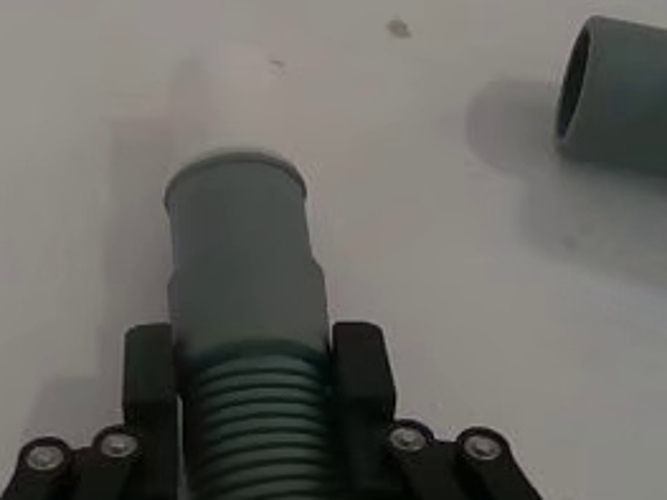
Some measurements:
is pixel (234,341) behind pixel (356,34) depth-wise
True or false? false
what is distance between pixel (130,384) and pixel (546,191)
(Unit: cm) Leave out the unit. 8.6
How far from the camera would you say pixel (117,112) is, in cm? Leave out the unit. 17.5
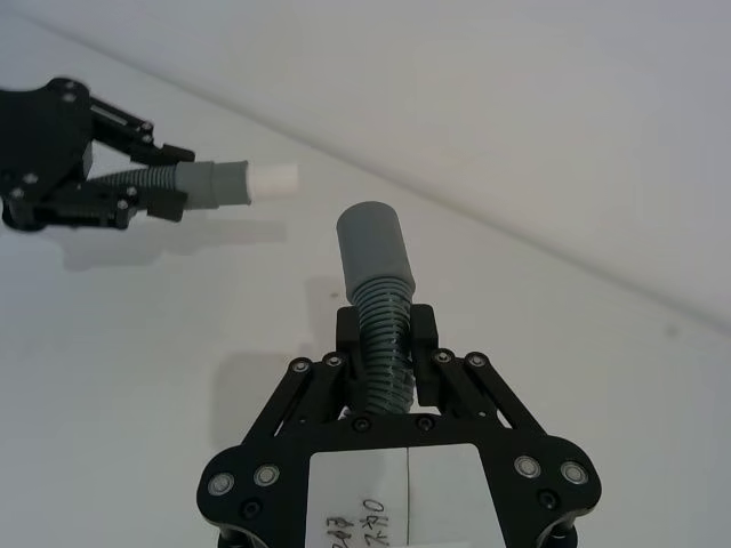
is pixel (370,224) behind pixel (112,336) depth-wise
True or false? false
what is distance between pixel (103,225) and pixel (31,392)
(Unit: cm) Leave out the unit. 9.2
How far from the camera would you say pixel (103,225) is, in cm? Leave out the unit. 19.9
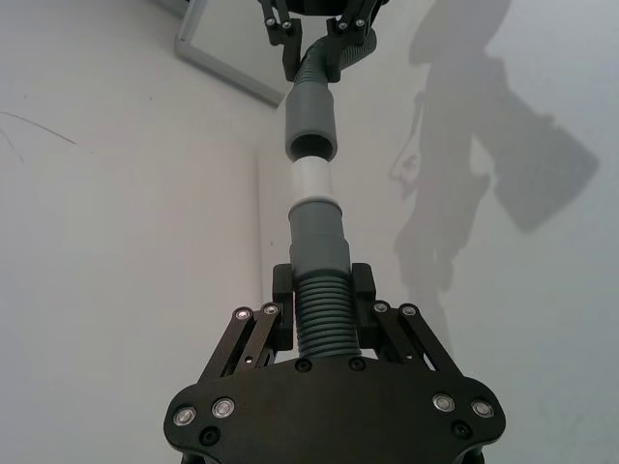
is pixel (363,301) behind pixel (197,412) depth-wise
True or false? true
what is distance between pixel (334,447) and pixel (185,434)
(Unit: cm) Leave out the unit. 3.4
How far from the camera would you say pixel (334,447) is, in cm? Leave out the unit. 8.3
